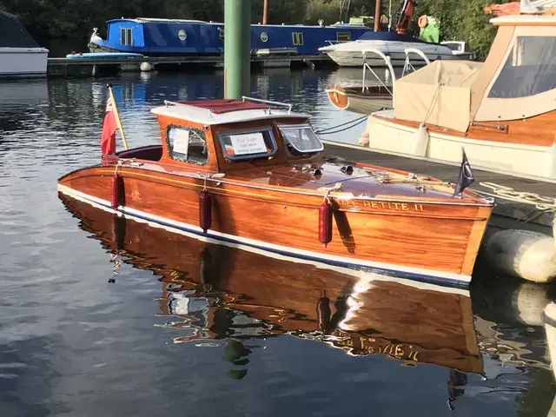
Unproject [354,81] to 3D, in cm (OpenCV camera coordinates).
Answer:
(474, -784, 4594)

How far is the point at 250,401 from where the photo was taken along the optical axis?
291 inches

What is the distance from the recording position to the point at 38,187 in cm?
1655

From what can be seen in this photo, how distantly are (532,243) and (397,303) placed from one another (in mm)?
2348

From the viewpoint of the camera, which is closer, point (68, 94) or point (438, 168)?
point (438, 168)

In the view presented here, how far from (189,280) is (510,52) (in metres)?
8.18

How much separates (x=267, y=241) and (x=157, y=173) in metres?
2.35

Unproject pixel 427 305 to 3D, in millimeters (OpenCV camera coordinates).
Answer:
(1969, 1273, 9797)

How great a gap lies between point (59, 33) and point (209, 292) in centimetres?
6056

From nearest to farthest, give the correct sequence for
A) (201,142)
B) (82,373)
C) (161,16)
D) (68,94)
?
(82,373)
(201,142)
(68,94)
(161,16)

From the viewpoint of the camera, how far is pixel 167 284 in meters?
10.7

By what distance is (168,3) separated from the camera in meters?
71.2

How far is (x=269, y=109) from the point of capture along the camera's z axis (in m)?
12.6

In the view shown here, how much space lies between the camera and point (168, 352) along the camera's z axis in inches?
332

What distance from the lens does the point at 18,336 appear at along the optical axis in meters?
8.84

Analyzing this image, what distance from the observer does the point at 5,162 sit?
1947 centimetres

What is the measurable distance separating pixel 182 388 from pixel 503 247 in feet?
18.1

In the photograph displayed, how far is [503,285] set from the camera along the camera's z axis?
35.2ft

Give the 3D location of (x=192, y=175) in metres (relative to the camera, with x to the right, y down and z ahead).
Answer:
(-1.37, -0.52, 11.94)

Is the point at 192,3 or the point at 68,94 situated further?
the point at 192,3

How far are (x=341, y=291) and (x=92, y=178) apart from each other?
613 centimetres

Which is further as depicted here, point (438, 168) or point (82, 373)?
point (438, 168)

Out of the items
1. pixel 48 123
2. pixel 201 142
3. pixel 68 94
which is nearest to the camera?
pixel 201 142
